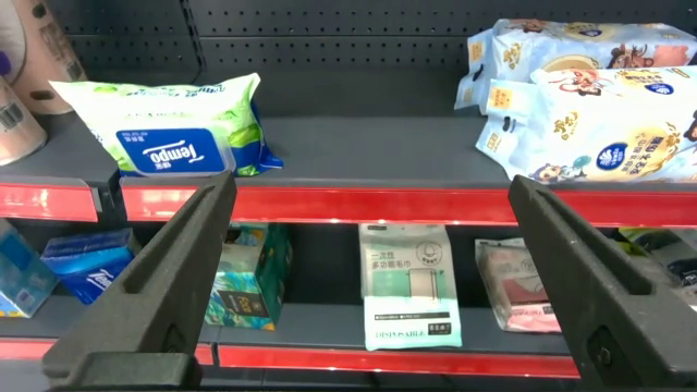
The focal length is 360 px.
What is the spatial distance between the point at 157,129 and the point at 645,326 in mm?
371

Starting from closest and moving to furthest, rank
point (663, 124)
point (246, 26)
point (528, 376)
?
1. point (663, 124)
2. point (246, 26)
3. point (528, 376)

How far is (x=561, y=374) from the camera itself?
0.646 metres

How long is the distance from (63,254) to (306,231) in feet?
1.505

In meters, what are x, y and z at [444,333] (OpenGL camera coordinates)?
(0.165, -0.233, -0.625)

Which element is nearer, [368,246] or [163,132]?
[163,132]

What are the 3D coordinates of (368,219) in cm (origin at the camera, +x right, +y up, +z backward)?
(1.9, -2.0, -38.4)

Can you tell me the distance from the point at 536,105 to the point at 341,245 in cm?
54.0

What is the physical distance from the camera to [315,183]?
14.87 inches

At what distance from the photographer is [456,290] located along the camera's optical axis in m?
0.722

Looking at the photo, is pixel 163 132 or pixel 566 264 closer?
pixel 566 264

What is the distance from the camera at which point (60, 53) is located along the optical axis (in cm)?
45.5

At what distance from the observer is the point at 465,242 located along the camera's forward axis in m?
0.796

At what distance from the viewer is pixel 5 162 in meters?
0.398

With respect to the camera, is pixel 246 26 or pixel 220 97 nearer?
pixel 220 97

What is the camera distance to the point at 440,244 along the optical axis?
0.666 meters

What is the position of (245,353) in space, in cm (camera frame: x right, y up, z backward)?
(-18.9, -27.3, -63.7)

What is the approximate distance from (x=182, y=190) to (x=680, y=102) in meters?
0.466

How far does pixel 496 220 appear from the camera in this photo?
1.239 feet

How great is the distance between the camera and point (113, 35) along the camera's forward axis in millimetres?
562

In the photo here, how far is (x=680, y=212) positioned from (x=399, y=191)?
28.7cm

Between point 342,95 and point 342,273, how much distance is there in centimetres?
38.2

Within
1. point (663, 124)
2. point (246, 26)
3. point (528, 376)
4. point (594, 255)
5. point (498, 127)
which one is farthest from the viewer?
point (528, 376)
